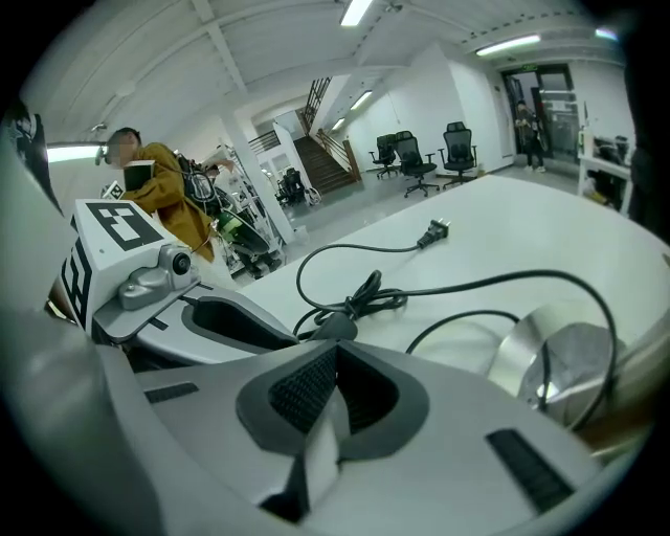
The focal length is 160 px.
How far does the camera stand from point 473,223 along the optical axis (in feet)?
0.643

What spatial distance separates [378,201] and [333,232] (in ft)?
3.870

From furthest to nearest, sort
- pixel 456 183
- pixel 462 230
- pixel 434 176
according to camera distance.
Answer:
pixel 434 176
pixel 456 183
pixel 462 230

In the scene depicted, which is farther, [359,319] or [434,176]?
[434,176]

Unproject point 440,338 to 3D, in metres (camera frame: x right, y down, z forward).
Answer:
(0.079, 0.057, 0.104)

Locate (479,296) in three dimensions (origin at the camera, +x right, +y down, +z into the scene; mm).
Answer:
(127, 28, 112)

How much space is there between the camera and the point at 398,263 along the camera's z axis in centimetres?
19.4

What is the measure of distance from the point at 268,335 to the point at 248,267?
2363mm

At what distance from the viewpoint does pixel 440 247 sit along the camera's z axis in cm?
18.6

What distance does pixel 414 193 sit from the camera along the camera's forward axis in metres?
2.639

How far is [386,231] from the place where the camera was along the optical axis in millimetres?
274

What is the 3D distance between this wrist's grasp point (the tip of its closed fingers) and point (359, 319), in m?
0.047

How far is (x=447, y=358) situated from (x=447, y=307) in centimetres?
4.6

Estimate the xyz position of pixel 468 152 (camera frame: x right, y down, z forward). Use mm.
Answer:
(2185, -1895, 1845)

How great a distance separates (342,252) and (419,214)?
0.170 metres

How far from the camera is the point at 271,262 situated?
2170 millimetres

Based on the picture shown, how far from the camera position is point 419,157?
235.0cm

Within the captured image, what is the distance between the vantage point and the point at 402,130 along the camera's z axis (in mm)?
2999

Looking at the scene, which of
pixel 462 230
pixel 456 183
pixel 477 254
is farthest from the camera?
pixel 456 183

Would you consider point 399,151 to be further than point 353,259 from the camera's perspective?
Yes

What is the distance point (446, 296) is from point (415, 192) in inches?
126.15

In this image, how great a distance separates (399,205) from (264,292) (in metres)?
2.648

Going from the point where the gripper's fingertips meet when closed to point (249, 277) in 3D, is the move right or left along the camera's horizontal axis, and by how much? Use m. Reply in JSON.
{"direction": "left", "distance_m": 1.348}

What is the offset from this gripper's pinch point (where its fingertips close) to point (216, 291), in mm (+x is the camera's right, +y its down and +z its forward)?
(-105, -29, 18)

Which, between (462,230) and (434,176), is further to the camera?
(434,176)

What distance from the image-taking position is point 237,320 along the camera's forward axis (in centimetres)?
11.7
